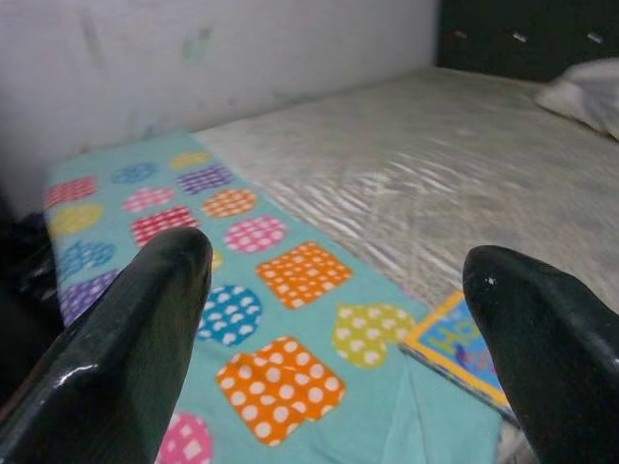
How much further from the camera does the point at [201, 175] appear to be than the point at [341, 352]? Use centimetres. Just the number.
49.9
How much further from the camera does the point at [439, 222] appear to be than the book at [465, 345]? Use centimetres. Just the number.
25.1
How much further from the camera does the point at [492, 177] appear to be than the point at [88, 348]? Use centimetres. Just the number.
83.0
How much further from the camera does the point at [204, 342] appear to be than the point at [572, 343]? Use centimetres. Just the number.
49.4
Find the real distance, not the image one, between the book at [465, 345] and the point at [201, 175]. Use centimetres. Just the number.
75.2
how far apart the point at [204, 342] and the point at [341, 352]
Use centimetres. Just the number.
19.0
Now find how far the point at [439, 222] is from the point at [492, 177]. Use centimetres. Just the number.
23.0
